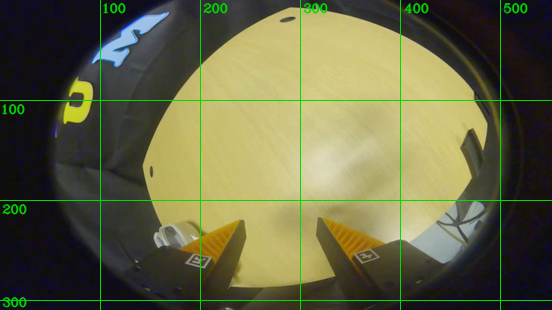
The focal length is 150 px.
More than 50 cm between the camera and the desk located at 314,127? No.
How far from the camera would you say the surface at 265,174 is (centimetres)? ~22.9 cm.
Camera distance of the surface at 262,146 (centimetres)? ~23.7 cm.
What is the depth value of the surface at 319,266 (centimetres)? ~16.8 cm.
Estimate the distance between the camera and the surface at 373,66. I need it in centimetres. ~17.2 cm.
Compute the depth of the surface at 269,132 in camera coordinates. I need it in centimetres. ~23.5 cm.
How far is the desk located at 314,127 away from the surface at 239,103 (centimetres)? ~16.0 cm.
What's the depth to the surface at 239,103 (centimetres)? ~27.2 cm.
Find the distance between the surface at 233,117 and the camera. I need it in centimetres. ~27.3 cm.
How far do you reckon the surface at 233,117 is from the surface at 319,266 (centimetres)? ~33.9 cm.
